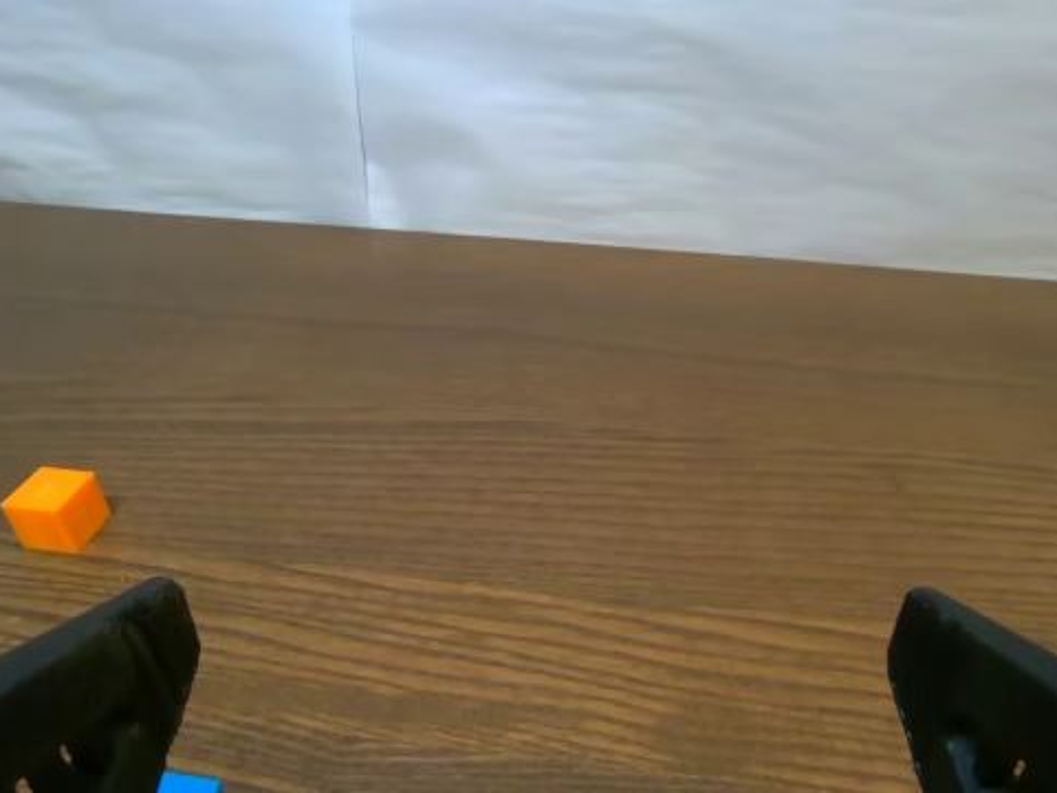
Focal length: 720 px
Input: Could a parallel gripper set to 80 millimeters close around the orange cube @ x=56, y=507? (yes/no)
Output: Yes
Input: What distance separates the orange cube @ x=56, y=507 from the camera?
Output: Approx. 310 millimeters
